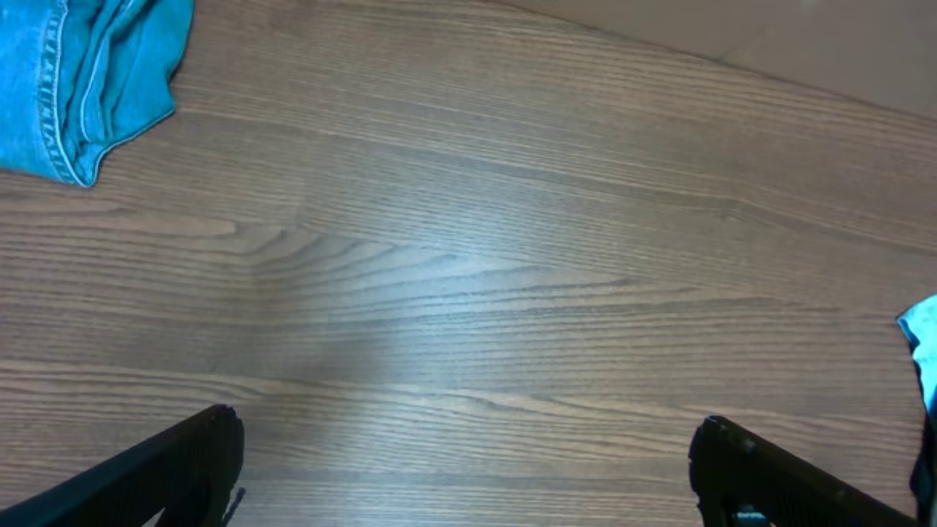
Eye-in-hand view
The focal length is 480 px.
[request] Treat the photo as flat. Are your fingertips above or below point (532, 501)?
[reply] above
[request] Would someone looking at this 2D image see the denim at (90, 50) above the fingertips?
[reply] yes
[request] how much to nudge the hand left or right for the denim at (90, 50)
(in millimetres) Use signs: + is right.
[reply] -274
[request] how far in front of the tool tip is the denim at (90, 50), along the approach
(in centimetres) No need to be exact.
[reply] 30
